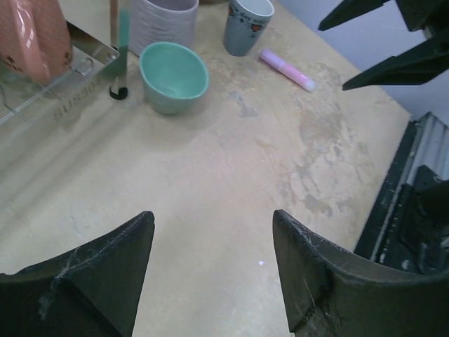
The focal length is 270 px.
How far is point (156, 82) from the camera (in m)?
0.375
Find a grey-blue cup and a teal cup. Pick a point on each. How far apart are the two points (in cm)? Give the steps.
Grey-blue cup: pixel (248, 15), depth ≈ 41.2 cm
Teal cup: pixel (175, 76), depth ≈ 38.2 cm
Difference across the image ≈ 14.7 cm
Depth difference = 41.2 − 38.2 = 3.0 cm
Distance = √(difference across the image² + depth difference²) = √(14.7² + 3.0²) = 15.0 cm
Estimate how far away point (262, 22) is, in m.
0.423
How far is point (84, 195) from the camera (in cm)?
28.5
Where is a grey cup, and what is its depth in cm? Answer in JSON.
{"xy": [158, 20], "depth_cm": 35.1}
